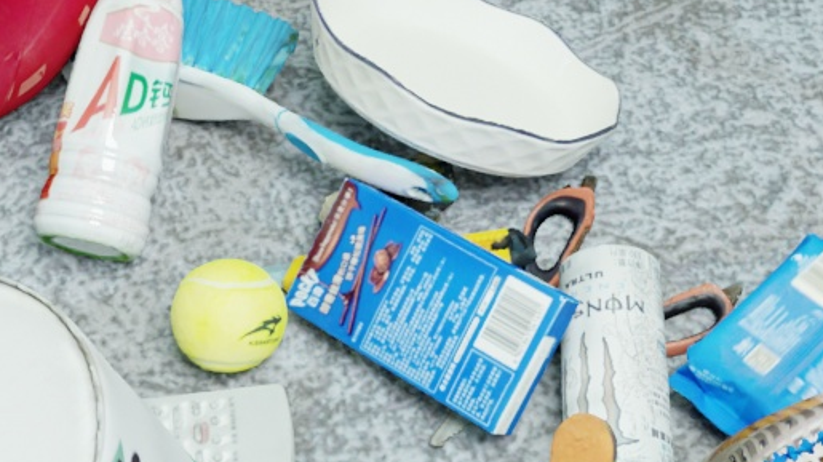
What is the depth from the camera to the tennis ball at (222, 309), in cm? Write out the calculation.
Edges: (170, 316), (288, 316)
Real size parallel to the image plane ≈ 6.8 cm
Apparent size = 288 − 170 = 118 px
Focal length ≈ 1470 px
Distance = focal length × real size / apparent size = 1470 × 6.8 / 118 = 84.7 cm
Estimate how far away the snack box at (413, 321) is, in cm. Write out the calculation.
Edges: (311, 243), (543, 371)
Real size parallel to the image plane ≈ 14.8 cm
Apparent size = √((543 − 311)² + (371 − 243)²) = 265 px
Distance = focal length × real size / apparent size = 1470 × 14.8 / 265 = 82.1 cm
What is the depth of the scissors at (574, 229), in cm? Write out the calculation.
Edges: (445, 418), (731, 308)
Real size parallel to the image plane ≈ 18.0 cm
Apparent size = √((731 − 445)² + (418 − 308)²) = 306 px
Distance = focal length × real size / apparent size = 1470 × 18.0 / 306 = 86.5 cm
